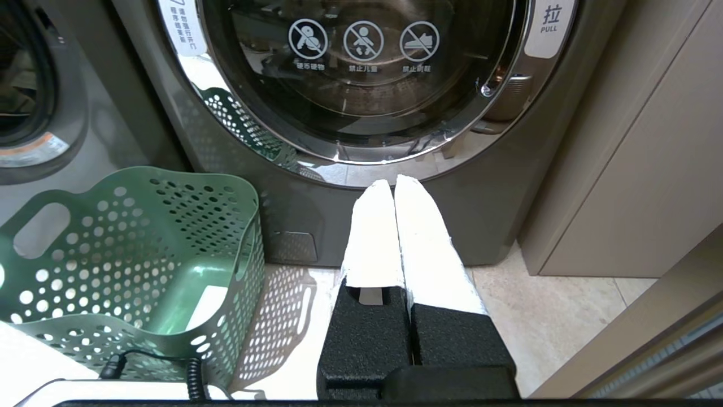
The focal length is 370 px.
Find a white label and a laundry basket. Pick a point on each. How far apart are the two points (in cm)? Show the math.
White label: at (540, 43), depth: about 47.1 cm
Laundry basket: at (154, 253), depth: about 78.8 cm
Gap in the image plane: about 74.8 cm
Depth gap = 78.8 - 47.1 = 31.7 cm
Straight-line distance = sqrt(gap in the image plane^2 + depth gap^2) = sqrt(74.8^2 + 31.7^2) = 81.2 cm
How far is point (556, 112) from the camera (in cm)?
56.1
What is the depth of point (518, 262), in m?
0.892
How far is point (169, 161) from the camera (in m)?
0.697
